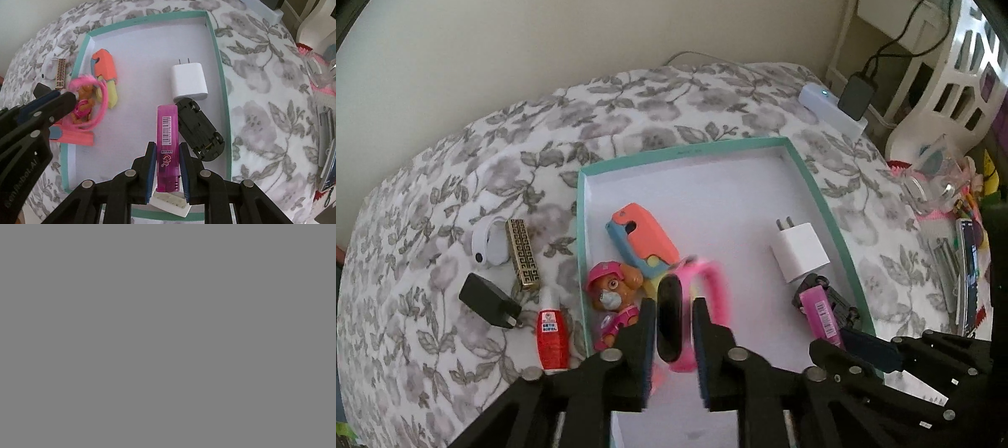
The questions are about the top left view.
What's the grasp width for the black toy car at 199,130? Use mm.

34

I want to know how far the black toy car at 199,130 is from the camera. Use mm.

149

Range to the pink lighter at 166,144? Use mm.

119

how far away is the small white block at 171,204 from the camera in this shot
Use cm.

12.9

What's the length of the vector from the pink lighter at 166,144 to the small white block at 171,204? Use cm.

7.3

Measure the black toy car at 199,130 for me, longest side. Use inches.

3.0

